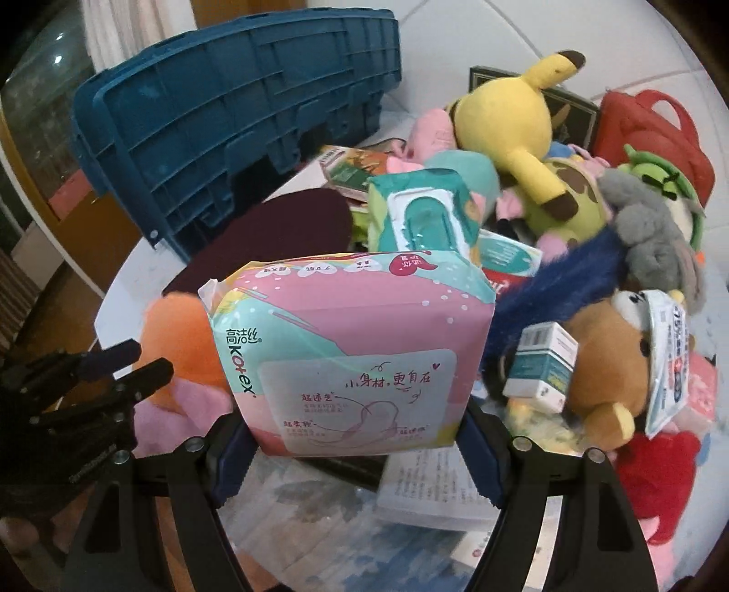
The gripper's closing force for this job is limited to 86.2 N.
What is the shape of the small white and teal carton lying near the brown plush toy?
The carton is a rectangular box.
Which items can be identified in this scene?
The scene contains a gripper holding a soft pack, a large blue plastic crate, several plush toys, small boxes, a red bag with a handle, and printed paper.
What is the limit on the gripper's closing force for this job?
The gripper's closing force is limited to 86.2 N.
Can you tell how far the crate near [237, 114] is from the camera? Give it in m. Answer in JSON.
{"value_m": 0.228}
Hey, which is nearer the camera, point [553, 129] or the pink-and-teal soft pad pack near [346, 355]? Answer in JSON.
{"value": "pink-and-teal soft pad pack near [346, 355]"}
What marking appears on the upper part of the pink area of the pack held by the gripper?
Small white dots
